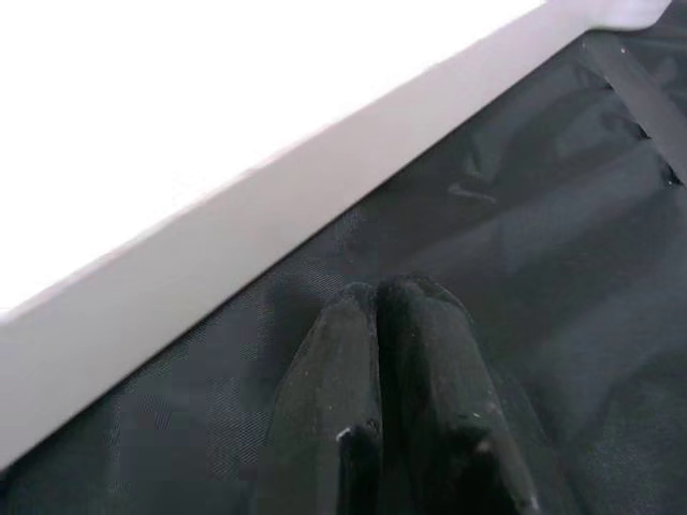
Estimate depth: the surface at (397, 176). In centimetres, please. Answer in JSON.
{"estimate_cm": 13.5}
Straight-line distance, the surface at (397, 176) to the surface at (601, 481)? In centimetres, please. Answer in JSON.
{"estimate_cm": 9.3}
what depth is the surface at (623, 306) at
In centimetres, please. Answer in JSON.
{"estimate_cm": 11.6}
How far from the camera would you say the surface at (388, 267) is? In centimetres, please. Answer in JSON.
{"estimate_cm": 10.7}
I want to know how far the surface at (674, 184) is from the camera. In centimetres, please. Answer in JSON.
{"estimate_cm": 12.6}
